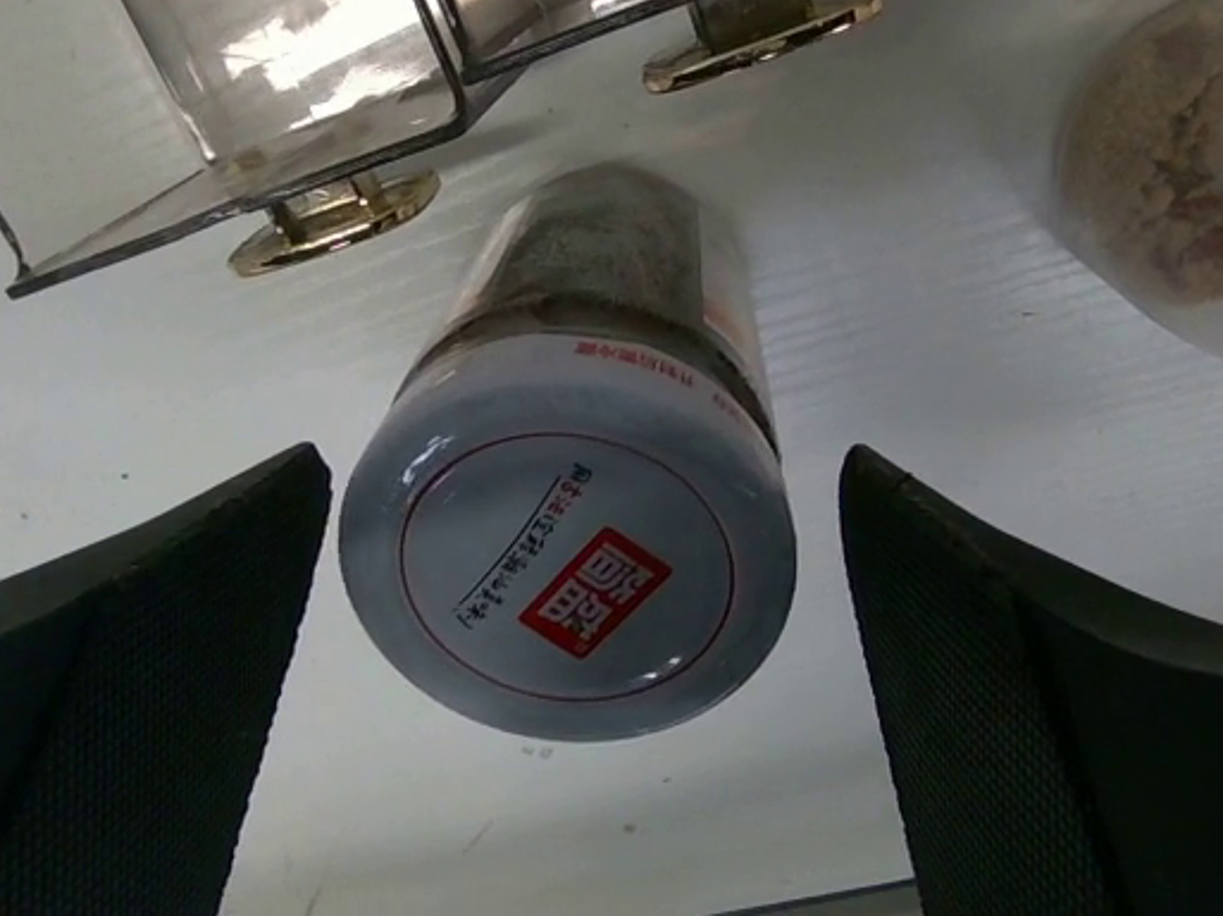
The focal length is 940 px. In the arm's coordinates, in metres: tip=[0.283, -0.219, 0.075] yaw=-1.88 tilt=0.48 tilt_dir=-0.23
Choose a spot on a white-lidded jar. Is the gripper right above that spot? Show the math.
White-lidded jar: pixel (568, 595)
Where the gripper would land: (577, 456)
Error right in the picture ≈ 0.002 m
Error up in the picture ≈ -0.005 m
Picture right, in the arm's axes = (cos(yaw), sin(yaw)) = (cos(-1.88), sin(-1.88)) = (-0.304, -0.953)
Picture up, in the arm's axes = (-sin(yaw), cos(yaw)) = (0.953, -0.304)
Move = error right * picture right + error up * picture up = 0.002 * (-0.304, -0.953) + (-0.005) * (0.953, -0.304) = (-0.005, 0.000) m
Goal = tip + move = (0.283, -0.219) + (-0.005, 0.000) = (0.278, -0.219) m
Distance to move = sqrt((-0.005)^2 + 0.000^2) = 0.005 m
Lined up (within 0.02 m)? 0.005 < 0.02, so yes
